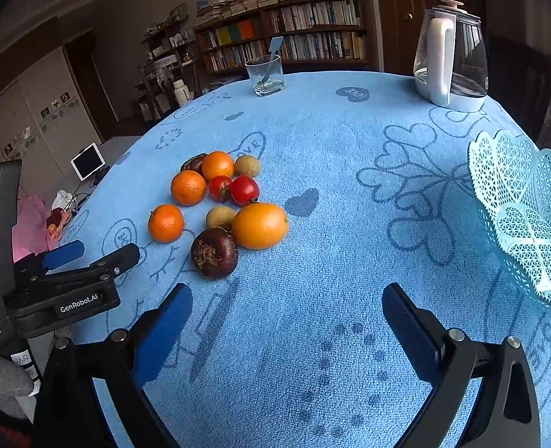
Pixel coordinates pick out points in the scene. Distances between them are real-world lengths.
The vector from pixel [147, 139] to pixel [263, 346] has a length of 44cm.
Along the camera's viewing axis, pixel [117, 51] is 242cm out.
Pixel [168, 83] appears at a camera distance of 170cm.
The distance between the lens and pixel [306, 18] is 123cm.
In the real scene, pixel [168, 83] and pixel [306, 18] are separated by 131cm, point to point.
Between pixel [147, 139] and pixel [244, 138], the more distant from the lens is pixel [147, 139].
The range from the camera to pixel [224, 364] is 13cm.
